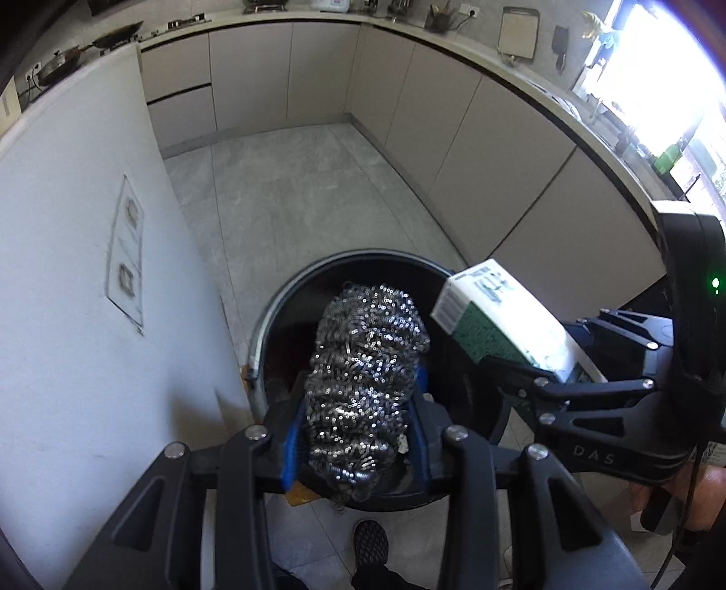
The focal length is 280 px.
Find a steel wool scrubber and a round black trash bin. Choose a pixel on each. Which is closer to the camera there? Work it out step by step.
Steel wool scrubber: pixel (363, 363), depth ≈ 9.6 cm
Round black trash bin: pixel (268, 327), depth ≈ 21.5 cm
Comparison: 9.6 < 21.5
Answer: steel wool scrubber
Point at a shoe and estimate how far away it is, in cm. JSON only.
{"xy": [370, 542], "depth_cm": 59.6}
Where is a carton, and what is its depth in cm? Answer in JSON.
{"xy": [499, 317], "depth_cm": 14.1}
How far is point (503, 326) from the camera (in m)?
0.138
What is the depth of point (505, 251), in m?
0.912
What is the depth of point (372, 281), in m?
0.293
